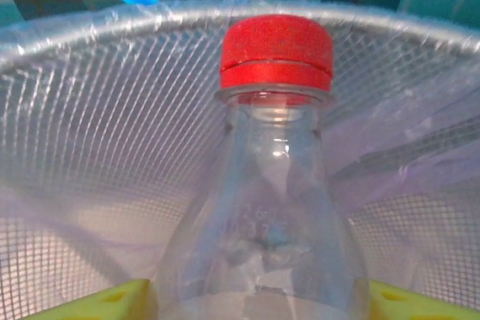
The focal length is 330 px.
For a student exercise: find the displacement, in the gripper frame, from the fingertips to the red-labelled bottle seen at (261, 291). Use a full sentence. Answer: The move that takes the tool tip to the red-labelled bottle seen at (261, 291), in its own frame, is 2 mm right, 22 mm up and 19 mm back.
